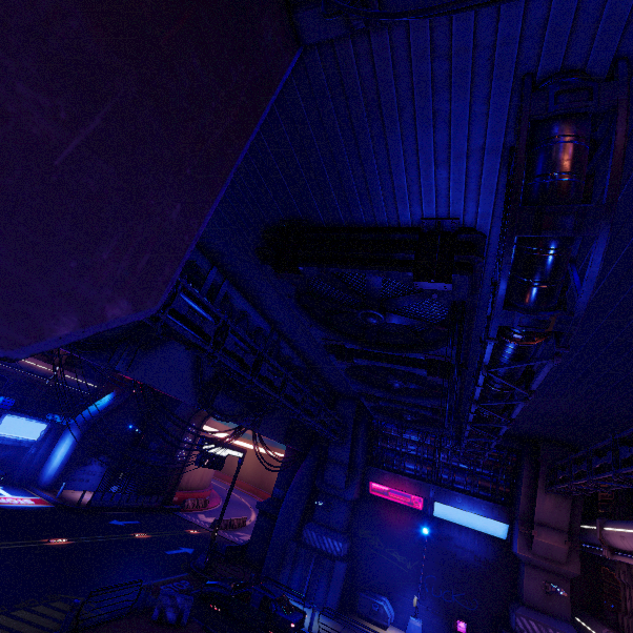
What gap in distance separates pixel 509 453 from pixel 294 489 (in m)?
14.8

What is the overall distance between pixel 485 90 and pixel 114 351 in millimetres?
12197

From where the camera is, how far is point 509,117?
4975 mm

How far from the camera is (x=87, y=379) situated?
36.0 metres

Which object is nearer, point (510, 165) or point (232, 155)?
point (232, 155)

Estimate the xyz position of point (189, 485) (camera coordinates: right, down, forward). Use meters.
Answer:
(-14.63, 19.44, 39.02)

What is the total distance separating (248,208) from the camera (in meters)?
8.63

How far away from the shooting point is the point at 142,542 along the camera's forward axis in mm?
23005

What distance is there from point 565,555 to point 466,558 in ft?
20.3

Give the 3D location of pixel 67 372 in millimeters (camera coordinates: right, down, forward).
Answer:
(-25119, 5657, 33957)

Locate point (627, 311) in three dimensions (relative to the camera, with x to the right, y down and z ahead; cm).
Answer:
(738, -12, 802)

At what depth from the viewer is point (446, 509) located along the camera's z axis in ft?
77.4

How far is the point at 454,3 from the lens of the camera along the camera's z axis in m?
2.33

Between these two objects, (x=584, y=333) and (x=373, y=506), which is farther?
(x=373, y=506)

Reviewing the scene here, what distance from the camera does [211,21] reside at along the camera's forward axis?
10.2 ft

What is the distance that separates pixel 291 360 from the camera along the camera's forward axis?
1856 cm

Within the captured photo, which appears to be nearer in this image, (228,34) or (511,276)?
(228,34)

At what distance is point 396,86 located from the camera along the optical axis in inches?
198

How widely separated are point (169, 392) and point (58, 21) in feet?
44.4

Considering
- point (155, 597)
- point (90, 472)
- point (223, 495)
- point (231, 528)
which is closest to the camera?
point (155, 597)

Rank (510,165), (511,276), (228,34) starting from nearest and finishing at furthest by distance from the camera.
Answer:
(228,34) < (511,276) < (510,165)

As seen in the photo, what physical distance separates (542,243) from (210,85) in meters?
4.29

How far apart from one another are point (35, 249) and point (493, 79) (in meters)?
5.66
